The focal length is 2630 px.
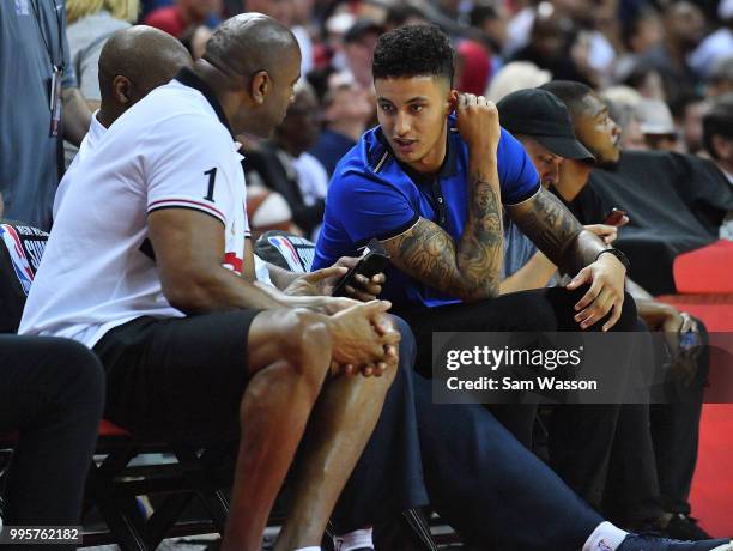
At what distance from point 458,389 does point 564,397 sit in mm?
669

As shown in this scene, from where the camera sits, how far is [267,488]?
605 cm

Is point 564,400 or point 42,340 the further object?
point 564,400

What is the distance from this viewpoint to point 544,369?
7.98m

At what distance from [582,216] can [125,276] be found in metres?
4.16

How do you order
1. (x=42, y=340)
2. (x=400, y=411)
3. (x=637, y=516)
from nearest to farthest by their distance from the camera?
1. (x=42, y=340)
2. (x=400, y=411)
3. (x=637, y=516)

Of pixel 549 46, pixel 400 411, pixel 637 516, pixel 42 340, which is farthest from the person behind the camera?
pixel 549 46

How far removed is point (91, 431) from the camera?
5.86 m

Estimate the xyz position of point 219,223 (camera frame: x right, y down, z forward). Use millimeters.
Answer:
(-347, -123, 6230)

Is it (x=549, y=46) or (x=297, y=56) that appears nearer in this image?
(x=297, y=56)

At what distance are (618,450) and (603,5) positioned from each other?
63.9ft

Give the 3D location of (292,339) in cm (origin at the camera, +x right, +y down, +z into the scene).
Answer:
(-17, 14, 590)

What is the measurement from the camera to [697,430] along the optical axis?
9.52 m

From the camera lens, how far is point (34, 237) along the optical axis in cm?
755

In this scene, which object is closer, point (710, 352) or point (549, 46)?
point (710, 352)

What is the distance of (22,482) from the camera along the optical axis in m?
5.78

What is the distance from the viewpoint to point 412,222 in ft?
25.4

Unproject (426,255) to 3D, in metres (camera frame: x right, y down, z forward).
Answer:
(0.18, -0.06, 7.66)

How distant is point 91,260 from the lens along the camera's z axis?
648 centimetres

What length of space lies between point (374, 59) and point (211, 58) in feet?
4.19

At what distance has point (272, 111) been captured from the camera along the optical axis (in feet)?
22.9

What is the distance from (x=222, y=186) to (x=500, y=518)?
146 centimetres

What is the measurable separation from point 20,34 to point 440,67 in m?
1.58
